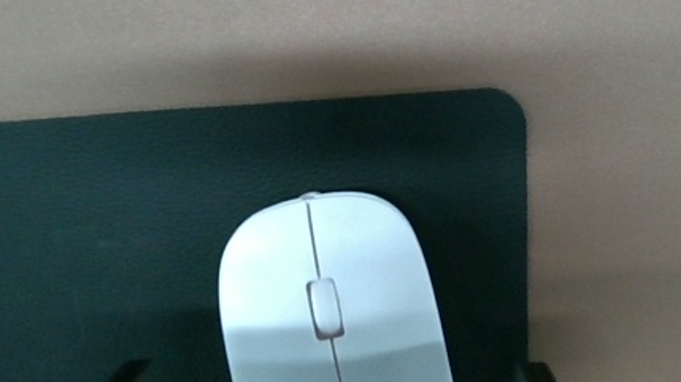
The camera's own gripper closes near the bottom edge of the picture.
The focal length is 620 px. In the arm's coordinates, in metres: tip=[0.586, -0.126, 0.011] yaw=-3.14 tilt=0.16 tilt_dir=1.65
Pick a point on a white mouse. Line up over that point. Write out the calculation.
White mouse: pixel (340, 360)
Going straight down, the gripper lands at: (337, 377)
Error right in the picture ≈ 0.001 m
Error up in the picture ≈ 0.005 m
Picture right, in the arm's axes = (cos(yaw), sin(yaw)) = (cos(-3.14), sin(-3.14)) = (-1.000, -0.002)
Picture up, in the arm's axes = (-sin(yaw), cos(yaw)) = (0.002, -1.000)
Move = error right * picture right + error up * picture up = 0.001 * (-1.000, -0.002) + 0.005 * (0.002, -1.000) = (-0.001, -0.005) m
Target = tip + move = (0.586, -0.126) + (-0.001, -0.005) = (0.585, -0.131) m
Distance to move = sqrt((-0.001)^2 + (-0.005)^2) = 0.005 m
Lined up before moving (within 0.02 m)? 0.005 < 0.02, so yes
